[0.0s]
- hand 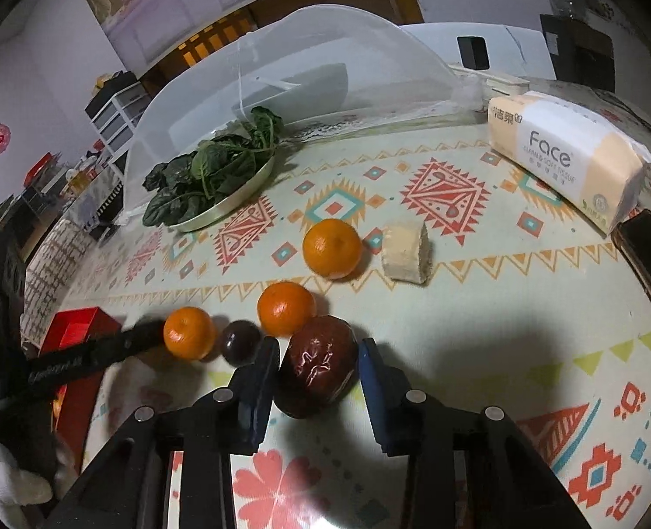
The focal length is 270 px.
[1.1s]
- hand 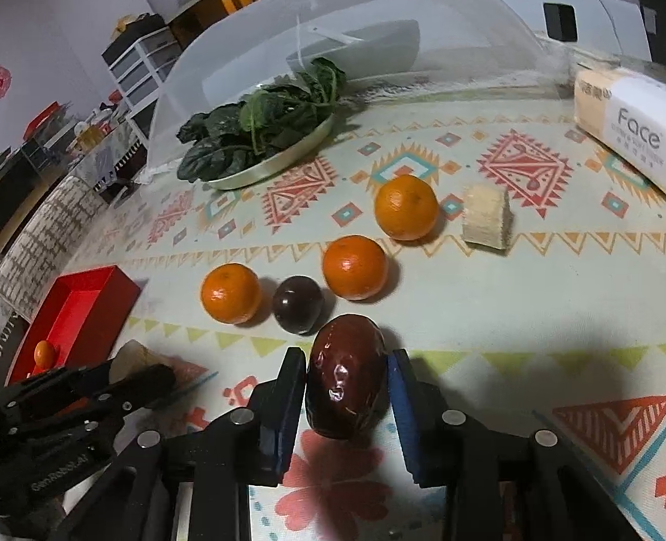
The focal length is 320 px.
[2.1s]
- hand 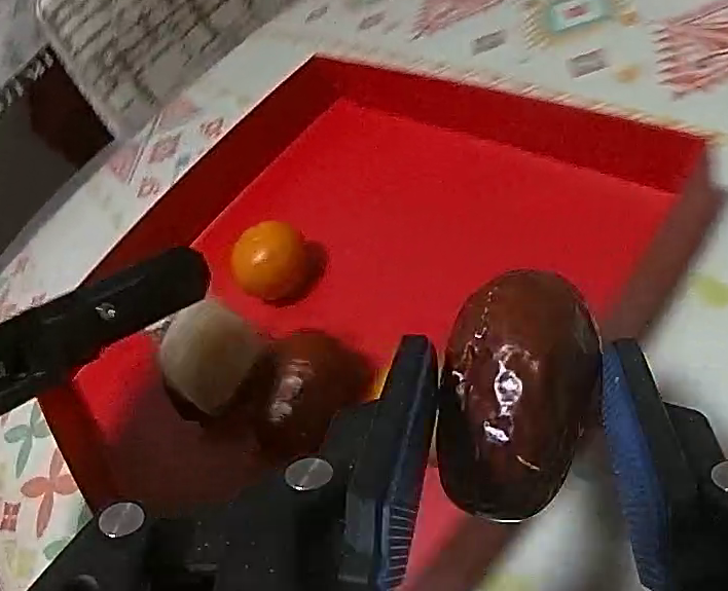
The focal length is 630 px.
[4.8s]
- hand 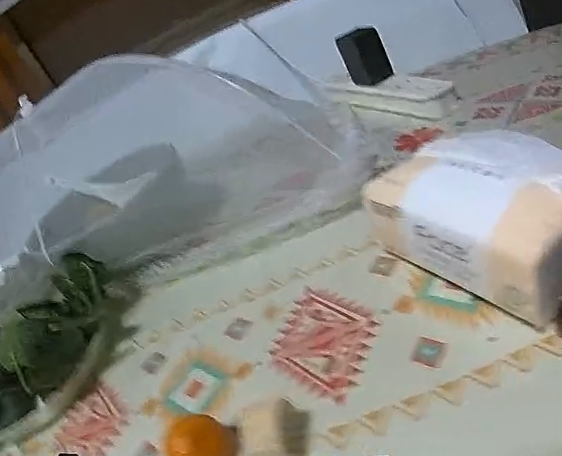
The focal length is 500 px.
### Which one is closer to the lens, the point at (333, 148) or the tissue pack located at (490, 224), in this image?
tissue pack located at (490, 224)

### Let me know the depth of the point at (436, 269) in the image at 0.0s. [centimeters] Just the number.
14.9

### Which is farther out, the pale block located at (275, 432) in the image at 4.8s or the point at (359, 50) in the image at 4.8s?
point at (359, 50) in the image at 4.8s

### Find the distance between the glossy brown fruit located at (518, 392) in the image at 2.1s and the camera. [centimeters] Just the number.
10.6

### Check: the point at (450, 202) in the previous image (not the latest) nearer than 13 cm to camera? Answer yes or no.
No.

